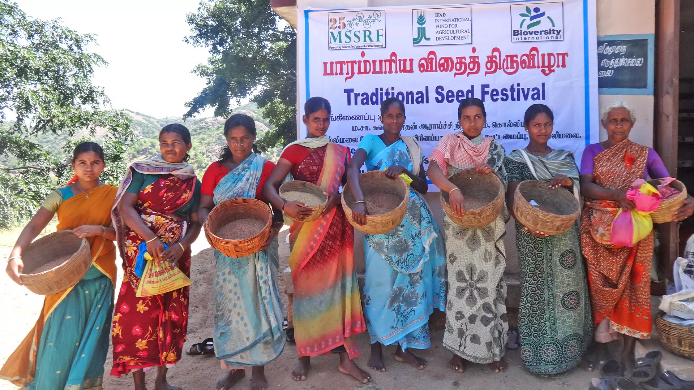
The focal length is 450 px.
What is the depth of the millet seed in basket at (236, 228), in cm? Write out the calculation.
Edge pixels: (218, 236), (264, 221)
Real span ≈ 30.0 cm
Span in pixels = sqrt((264 - 218)^2 + (236 - 221)^2) = 48 px
Depth = focal length * real span / span in pixels = 450 * 30.0 / 48 = 281.2 cm
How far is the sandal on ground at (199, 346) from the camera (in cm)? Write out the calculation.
Edge pixels: (186, 351), (213, 349)
Real span ≈ 22.6 cm
Span in pixels = sqrt((213 - 186)^2 + (351 - 349)^2) = 27 px
Depth = focal length * real span / span in pixels = 450 * 22.6 / 27 = 376.7 cm
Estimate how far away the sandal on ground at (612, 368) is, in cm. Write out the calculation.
Edge pixels: (599, 368), (622, 368)
Real span ≈ 15.2 cm
Span in pixels = 622 - 599 = 23 px
Depth = focal length * real span / span in pixels = 450 * 15.2 / 23 = 297.4 cm
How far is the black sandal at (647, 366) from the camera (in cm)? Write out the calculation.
Edge pixels: (652, 351), (642, 382)
Real span ≈ 19.9 cm
Span in pixels = sqrt((652 - 642)^2 + (382 - 351)^2) = 33 px
Depth = focal length * real span / span in pixels = 450 * 19.9 / 33 = 271.4 cm
